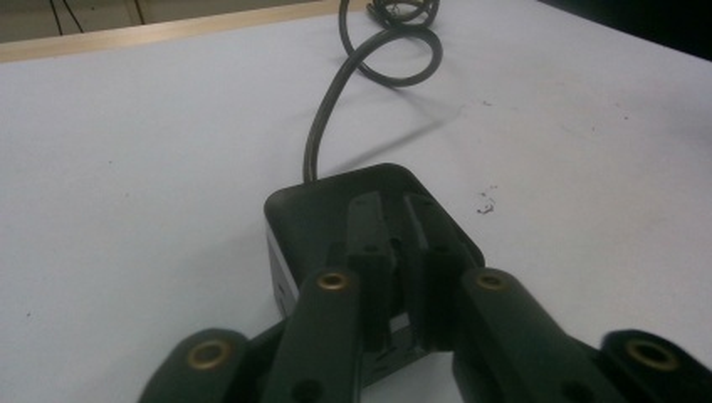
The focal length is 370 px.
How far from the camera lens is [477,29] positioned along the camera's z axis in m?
0.424

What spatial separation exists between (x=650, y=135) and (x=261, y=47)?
1.129ft

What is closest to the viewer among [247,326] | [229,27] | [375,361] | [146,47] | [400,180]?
[375,361]

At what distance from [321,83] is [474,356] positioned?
0.899 ft

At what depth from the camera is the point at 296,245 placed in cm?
11.1

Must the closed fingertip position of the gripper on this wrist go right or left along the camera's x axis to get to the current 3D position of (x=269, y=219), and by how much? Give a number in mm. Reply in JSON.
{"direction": "left", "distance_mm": 38}

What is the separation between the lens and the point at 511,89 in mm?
329

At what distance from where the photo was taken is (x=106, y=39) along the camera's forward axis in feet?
1.153

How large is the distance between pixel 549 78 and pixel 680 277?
0.226 metres

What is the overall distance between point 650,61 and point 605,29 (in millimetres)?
91

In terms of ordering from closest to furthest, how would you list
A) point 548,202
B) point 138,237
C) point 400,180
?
1. point 400,180
2. point 138,237
3. point 548,202

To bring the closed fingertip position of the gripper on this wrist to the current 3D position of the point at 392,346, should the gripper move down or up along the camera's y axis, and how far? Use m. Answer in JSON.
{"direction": "down", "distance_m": 0.032}

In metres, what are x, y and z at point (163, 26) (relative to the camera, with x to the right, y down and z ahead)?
(-0.207, -0.189, 0.389)

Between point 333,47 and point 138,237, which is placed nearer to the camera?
point 138,237

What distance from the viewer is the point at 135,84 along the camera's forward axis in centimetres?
27.3

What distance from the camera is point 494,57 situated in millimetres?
374

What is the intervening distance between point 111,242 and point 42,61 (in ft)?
0.685

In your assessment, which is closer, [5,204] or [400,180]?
[400,180]

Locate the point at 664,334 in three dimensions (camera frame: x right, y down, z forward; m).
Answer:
(0.145, 0.063, 0.171)

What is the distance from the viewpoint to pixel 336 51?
0.346 meters

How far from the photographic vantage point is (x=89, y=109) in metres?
0.246

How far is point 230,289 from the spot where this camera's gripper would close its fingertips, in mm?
91

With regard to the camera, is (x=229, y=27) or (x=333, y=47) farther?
(x=229, y=27)

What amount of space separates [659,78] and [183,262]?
47.7 cm

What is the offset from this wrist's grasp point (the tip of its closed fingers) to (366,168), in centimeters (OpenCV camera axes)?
(-0.6, -2.0, 2.4)

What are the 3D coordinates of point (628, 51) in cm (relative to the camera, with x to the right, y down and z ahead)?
(32.2, -17.8, 42.6)

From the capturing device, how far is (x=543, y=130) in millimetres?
287
